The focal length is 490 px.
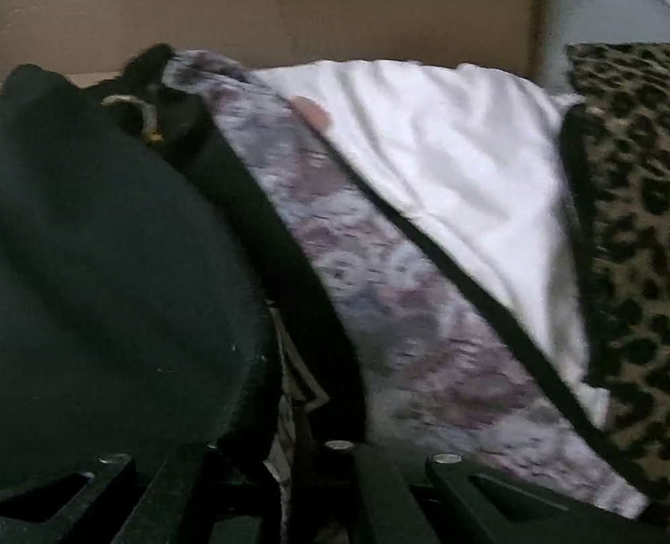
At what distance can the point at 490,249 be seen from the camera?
293 mm

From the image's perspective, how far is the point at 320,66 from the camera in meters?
0.428

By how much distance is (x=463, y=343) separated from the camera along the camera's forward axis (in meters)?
0.246

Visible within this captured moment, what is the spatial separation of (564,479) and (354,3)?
39.4 cm

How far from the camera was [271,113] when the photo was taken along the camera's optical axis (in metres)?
0.377

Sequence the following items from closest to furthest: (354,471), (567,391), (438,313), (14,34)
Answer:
(354,471) < (567,391) < (438,313) < (14,34)

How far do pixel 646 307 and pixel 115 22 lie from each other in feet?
1.869

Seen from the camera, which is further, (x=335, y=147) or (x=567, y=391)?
(x=335, y=147)

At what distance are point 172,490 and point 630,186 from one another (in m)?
0.258

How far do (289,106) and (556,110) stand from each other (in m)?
0.221

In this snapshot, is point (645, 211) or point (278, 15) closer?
point (645, 211)

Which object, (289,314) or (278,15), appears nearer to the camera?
(289,314)

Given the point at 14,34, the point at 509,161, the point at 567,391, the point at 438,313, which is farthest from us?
the point at 14,34

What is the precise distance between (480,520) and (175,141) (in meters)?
0.373

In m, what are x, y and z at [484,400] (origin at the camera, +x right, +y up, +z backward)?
(0.073, -0.061, -0.227)

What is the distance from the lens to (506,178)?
323 mm

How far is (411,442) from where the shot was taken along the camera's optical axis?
21.8 cm

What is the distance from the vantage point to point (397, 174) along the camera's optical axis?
13.59 inches

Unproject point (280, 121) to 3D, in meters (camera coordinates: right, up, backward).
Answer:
(-0.040, 0.117, -0.371)

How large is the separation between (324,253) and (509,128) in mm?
174

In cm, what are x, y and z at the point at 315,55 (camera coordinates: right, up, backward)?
(-1.5, 21.3, -45.6)

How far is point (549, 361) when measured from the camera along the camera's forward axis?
229mm

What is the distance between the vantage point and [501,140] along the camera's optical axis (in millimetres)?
341
